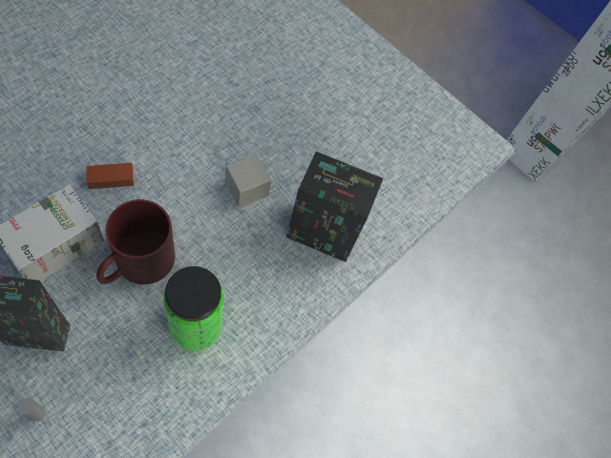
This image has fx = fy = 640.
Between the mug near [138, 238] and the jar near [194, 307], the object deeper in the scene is the mug.
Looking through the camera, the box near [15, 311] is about 710mm away.
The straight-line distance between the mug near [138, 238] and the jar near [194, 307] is 228mm.
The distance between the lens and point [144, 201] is 869mm.
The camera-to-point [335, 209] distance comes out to 854mm.
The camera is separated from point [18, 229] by 862mm.
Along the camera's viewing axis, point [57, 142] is 1001mm out.
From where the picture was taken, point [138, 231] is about 950mm away.
